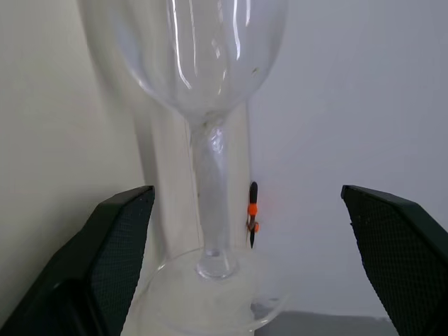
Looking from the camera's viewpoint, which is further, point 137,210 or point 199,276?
point 199,276

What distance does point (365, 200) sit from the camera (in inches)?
3.53

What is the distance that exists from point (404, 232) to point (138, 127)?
100mm

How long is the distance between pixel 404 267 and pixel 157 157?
10.4cm

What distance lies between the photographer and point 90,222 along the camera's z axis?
0.067 meters

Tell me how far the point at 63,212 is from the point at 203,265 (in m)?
0.071

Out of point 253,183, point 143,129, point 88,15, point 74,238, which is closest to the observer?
point 74,238

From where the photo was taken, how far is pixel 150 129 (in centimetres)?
12.7

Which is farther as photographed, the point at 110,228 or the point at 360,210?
the point at 360,210

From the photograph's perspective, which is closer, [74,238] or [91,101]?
[74,238]

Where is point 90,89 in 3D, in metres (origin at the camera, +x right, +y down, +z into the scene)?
(-0.044, -0.026, 0.090)

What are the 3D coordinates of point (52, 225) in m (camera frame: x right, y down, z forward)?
(-0.049, 0.016, 0.078)

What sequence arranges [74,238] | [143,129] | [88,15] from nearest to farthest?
[74,238]
[88,15]
[143,129]

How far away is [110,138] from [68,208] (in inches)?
1.12

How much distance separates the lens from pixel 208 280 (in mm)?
131

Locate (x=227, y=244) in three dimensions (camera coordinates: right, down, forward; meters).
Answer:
(0.002, 0.039, 0.143)

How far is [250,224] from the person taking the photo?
62.9 centimetres

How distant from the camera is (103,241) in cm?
6.2

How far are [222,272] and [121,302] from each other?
6.8 centimetres

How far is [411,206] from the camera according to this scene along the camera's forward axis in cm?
7.5

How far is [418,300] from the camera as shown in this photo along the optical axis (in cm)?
6.6

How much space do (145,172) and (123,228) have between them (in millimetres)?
54

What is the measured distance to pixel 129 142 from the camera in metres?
0.111
